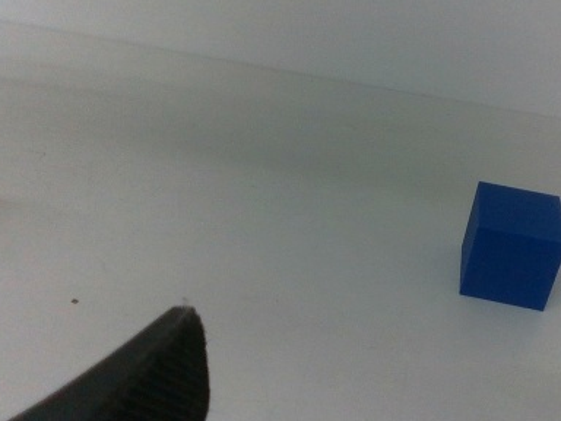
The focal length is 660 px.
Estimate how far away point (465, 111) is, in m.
0.615
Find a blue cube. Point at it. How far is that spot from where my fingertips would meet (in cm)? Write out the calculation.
Where the fingertips would meet: pixel (405, 362), depth ≈ 11.9 cm
Blue cube: pixel (514, 244), depth ≈ 35.8 cm
Forward = object depth − fingertip depth = 35.8 − 11.9 = 23.9 cm
Right of the fingertips ≈ 7.4 cm
Down from the fingertips ≈ 0.1 cm
Straight-line distance = √(forward² + right² + down²) = √(23.9² + 7.4² + 0.1²) = 25.0 cm
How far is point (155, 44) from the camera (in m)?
0.634
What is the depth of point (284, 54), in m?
0.624
